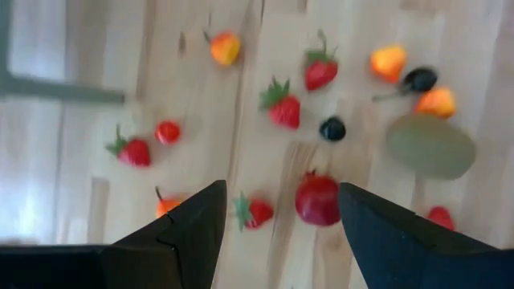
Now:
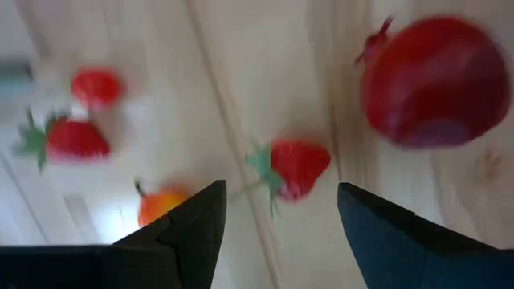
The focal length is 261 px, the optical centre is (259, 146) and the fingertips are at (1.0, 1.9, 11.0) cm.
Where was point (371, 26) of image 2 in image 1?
[309, 168]
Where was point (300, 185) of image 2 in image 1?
[258, 223]
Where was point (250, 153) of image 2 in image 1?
[236, 197]
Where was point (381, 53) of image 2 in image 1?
[307, 183]
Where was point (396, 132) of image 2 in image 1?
[304, 215]
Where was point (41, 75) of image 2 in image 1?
[131, 108]
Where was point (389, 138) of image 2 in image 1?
[301, 217]
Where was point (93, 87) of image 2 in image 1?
[169, 133]
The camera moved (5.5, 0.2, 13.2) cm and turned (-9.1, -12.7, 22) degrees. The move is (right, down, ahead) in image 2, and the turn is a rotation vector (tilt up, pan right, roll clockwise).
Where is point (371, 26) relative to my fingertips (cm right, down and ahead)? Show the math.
Match in image 1: (309, 168)
Lens distortion: small
With the camera's turn undone = (309, 168) rotated by (9.1, 12.7, -22) degrees = (369, 94)
Shift in y = 94 - 26 = 68 px
Pixels from centre = 94 - 146 = -52 px
Depth = (focal length · move down - pixels from centre · move ahead) / shift = (261 · 0.2 - (-52) · 13.2) / 68 = (52.2 - (-686.4)) / 68 = 738.6 / 68 = 10.9 cm
Right of the camera = (x - centre x) · depth / focal length = (371 - 259) · 10.9 / 261 = 4.7 cm
Down from the camera = (y - centre y) · depth / focal length = (26 - 146) · 10.9 / 261 = -5.0 cm
Offset = (right, down, depth) - fingertips = (4.7, -5.0, 10.9) - (1.0, 1.9, 11.0) = (3.7, -6.9, -0.1) cm
Between the fingers? no
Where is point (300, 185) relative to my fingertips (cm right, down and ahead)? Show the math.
Match in image 1: (258, 223)
Lens distortion: small
With the camera's turn undone = (258, 223) rotated by (9.1, 12.7, -22) degrees = (336, 166)
Shift in x = 336 - 300 = 36 px
Pixels from centre = 336 - 259 = 77 px
Depth = (focal length · move right - pixels from centre · move ahead) / shift = (261 · 5.5 - 77 · 13.2) / 36 = (1435.5 - 1016.4) / 36 = 419.1 / 36 = 11.6 cm
Right of the camera = (x - centre x) · depth / focal length = (300 - 259) · 11.6 / 261 = 1.8 cm
Down from the camera = (y - centre y) · depth / focal length = (185 - 146) · 11.6 / 261 = 1.7 cm
Offset = (right, down, depth) - fingertips = (1.8, 1.7, 11.6) - (1.0, 1.9, 11.0) = (0.8, -0.2, 0.6) cm
Between the fingers? maybe
